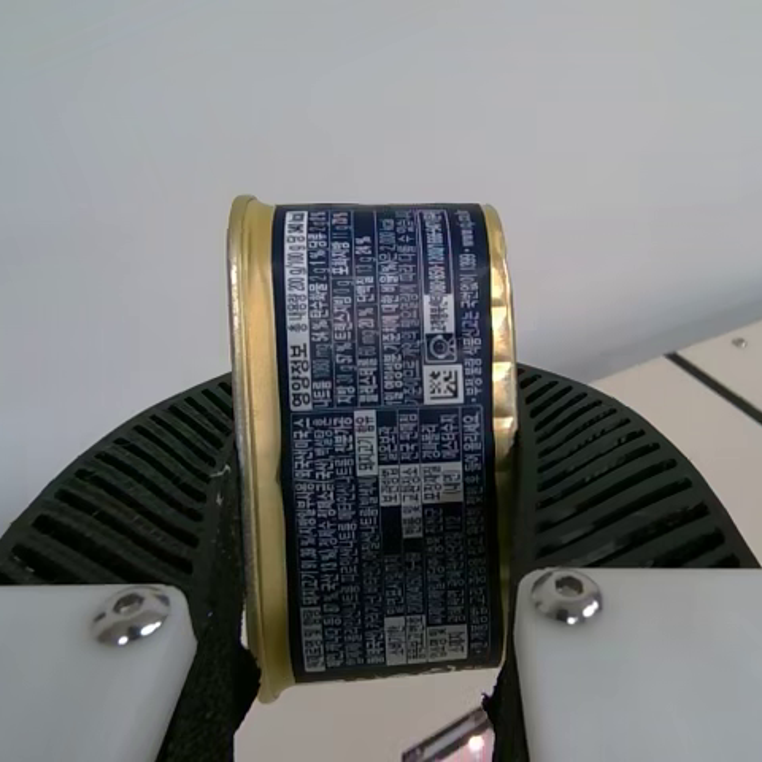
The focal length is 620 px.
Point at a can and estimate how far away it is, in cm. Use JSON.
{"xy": [373, 353], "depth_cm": 10.2}
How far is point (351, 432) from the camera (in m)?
0.102
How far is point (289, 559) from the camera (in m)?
0.102
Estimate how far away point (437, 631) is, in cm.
10.6
